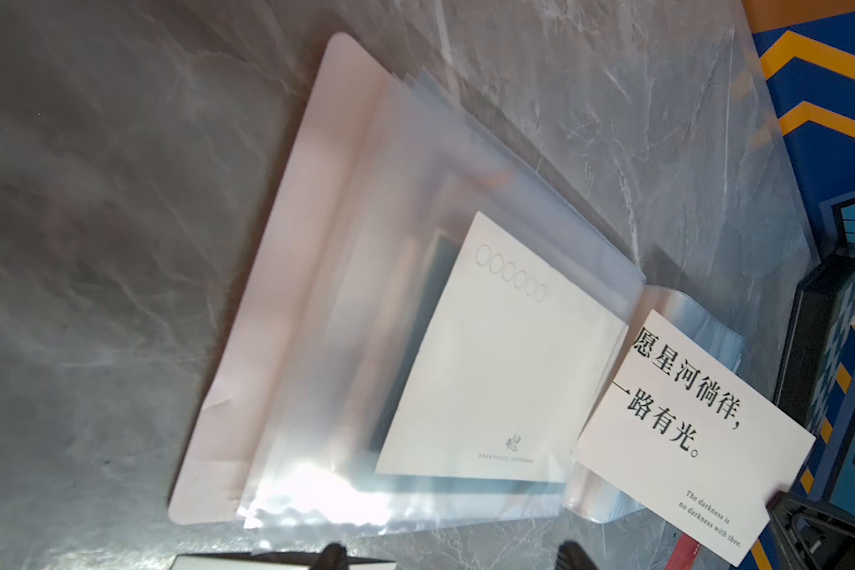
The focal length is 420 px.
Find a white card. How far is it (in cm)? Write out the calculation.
Pixel: (687, 439)
Edges: (648, 507), (736, 376)
Apparent span = √((736 - 648)² + (507 - 376)²) = 158 px
True span ≈ 9.2 cm
Distance from the camera = focal length · true span / apparent span = 420 · 9.2 / 158 = 24.5 cm
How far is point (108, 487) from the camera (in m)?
0.115
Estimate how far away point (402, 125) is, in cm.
14.2
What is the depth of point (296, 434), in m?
0.142
